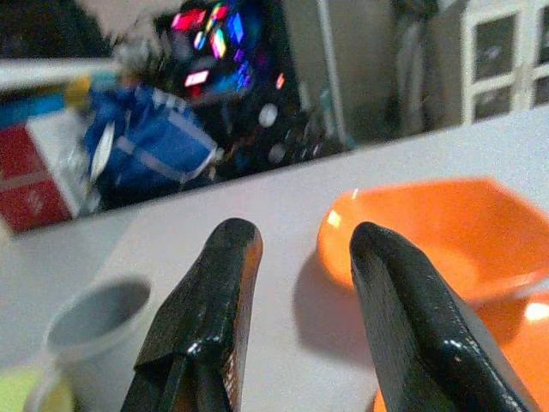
Operator: Would you say the spot at pixel (413, 344) lies more than 0.03 m from where the camera is? (Y/N)
Robot: Y
Operator: Would you say the grey cup at (93, 324) lies more than 0.4 m from where the camera is? (Y/N)
Robot: N
Operator: Would you say the spot at pixel (178, 320) lies more than 0.1 m from where the camera is? (Y/N)
Robot: N
Operator: Would you say the spot at pixel (218, 256) lies more than 0.03 m from where the camera is? (Y/N)
Robot: Y
Operator: Would you say the spot at pixel (160, 162) lies more than 2 m from where the camera is? (Y/N)
Robot: N
Operator: Would you say the spot at pixel (83, 296) lies more than 0.2 m from where the camera is? (Y/N)
Robot: Y
Operator: Figure out whether the spot at pixel (354, 194) or the spot at pixel (275, 25) is nearer the camera. Answer in a sentence.
Robot: The spot at pixel (354, 194) is nearer the lens.
